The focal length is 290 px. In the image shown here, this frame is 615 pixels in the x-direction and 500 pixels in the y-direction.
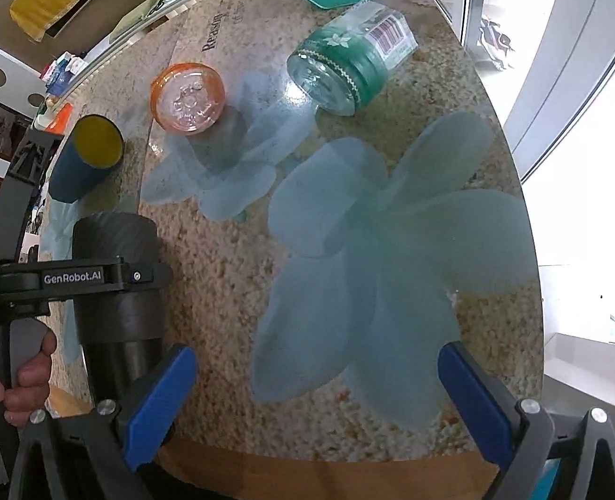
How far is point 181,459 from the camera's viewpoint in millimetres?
197

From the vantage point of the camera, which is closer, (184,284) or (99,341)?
(99,341)

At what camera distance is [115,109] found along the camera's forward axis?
32.2 centimetres

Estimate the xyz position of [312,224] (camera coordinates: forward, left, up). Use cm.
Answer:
(19.7, -0.3, 1.8)

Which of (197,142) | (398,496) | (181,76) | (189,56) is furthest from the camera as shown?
(189,56)

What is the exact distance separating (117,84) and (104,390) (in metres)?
0.452

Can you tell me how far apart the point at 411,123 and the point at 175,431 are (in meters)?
0.322

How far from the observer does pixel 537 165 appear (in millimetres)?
536

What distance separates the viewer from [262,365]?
0.624ft

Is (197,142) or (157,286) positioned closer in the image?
(157,286)

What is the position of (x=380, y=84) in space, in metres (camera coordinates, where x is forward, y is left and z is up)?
(0.166, -0.048, 0.111)

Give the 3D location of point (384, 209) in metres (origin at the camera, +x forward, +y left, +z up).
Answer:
(0.184, -0.050, 0.026)

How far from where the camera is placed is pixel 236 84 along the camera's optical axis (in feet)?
0.806

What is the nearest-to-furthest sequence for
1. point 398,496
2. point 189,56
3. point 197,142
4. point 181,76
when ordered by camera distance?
point 398,496 < point 181,76 < point 197,142 < point 189,56

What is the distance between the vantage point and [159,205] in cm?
24.6

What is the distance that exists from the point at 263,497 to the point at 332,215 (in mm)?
232

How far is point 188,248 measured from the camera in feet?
0.740

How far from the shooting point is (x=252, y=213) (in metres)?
0.213

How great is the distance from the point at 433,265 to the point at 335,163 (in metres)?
0.097

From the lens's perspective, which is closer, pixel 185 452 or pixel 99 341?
pixel 99 341

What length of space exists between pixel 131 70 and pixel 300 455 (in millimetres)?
545

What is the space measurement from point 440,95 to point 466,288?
0.147 meters

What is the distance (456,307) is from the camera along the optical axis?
6.31 inches
